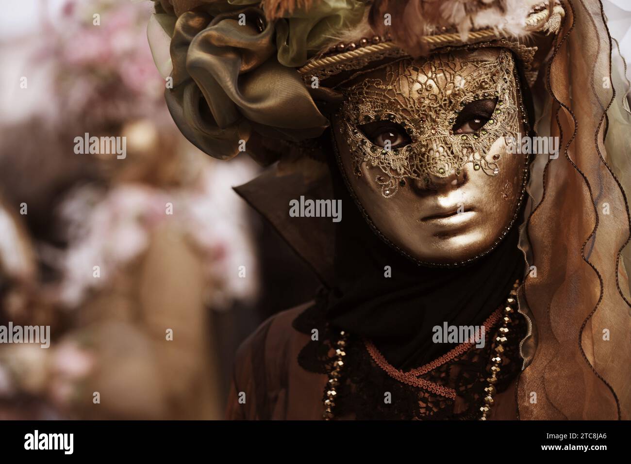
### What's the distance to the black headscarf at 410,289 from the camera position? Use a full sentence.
The black headscarf at 410,289 appears at a camera distance of 103.6 cm.

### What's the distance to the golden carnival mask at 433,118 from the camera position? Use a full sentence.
The golden carnival mask at 433,118 appears at a camera distance of 98.2 cm.

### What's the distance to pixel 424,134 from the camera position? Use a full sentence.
Pixel 424,134 appears at a camera distance of 98.3 cm.

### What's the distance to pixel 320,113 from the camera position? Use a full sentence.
Pixel 320,113 appears at a camera distance of 100.5 cm.

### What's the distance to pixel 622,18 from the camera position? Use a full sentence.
Pixel 622,18 appears at a camera distance of 99.7 cm.

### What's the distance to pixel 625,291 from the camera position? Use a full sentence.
Pixel 625,291 appears at a camera distance of 94.0 cm.

